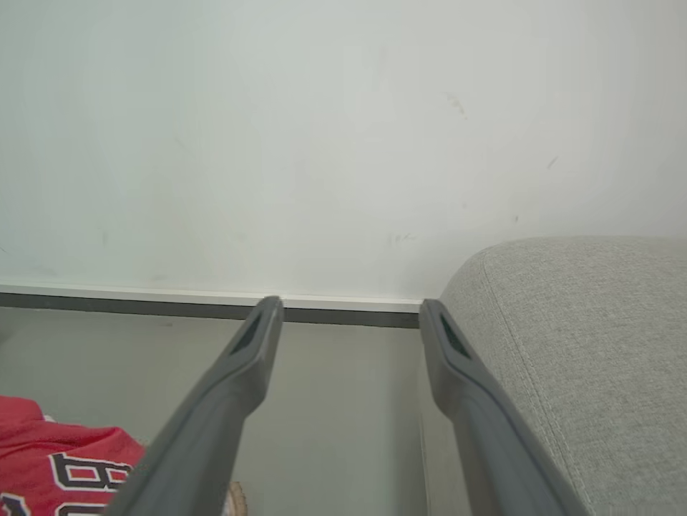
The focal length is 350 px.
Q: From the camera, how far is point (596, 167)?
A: 53.1 cm
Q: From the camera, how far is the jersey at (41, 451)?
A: 25.1 cm
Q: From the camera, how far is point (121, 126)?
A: 58.2 cm
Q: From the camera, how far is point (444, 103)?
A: 51.3 cm
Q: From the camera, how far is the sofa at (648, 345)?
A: 20.6 cm
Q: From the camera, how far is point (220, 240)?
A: 67.2 cm
